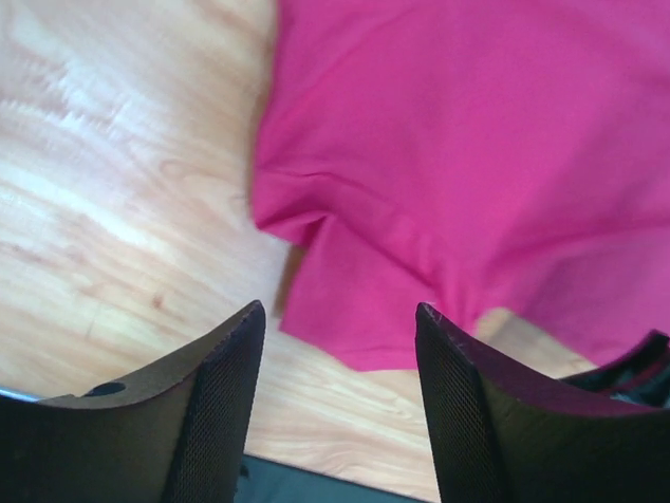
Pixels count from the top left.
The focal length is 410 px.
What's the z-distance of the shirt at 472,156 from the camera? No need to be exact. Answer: I'd estimate 28 centimetres.
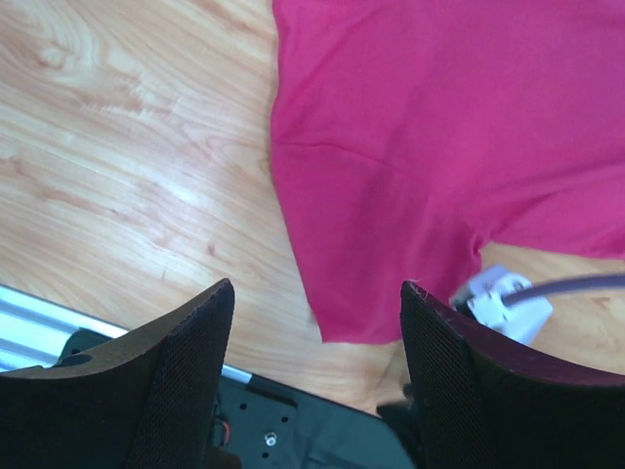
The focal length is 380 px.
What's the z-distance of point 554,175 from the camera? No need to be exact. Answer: I'd estimate 35 centimetres.
